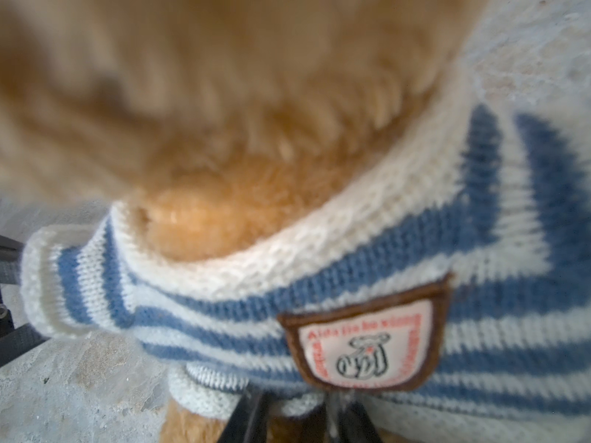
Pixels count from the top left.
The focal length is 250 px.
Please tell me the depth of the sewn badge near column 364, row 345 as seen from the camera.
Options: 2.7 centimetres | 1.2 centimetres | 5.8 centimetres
5.8 centimetres
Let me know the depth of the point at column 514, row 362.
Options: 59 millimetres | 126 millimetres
59 millimetres
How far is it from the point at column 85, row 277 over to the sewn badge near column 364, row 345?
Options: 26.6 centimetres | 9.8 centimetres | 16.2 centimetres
9.8 centimetres
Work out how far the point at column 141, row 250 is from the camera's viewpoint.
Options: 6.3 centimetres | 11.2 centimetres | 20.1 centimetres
6.3 centimetres
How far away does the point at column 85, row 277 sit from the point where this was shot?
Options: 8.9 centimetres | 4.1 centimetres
8.9 centimetres
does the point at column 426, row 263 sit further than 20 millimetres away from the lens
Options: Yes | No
Yes
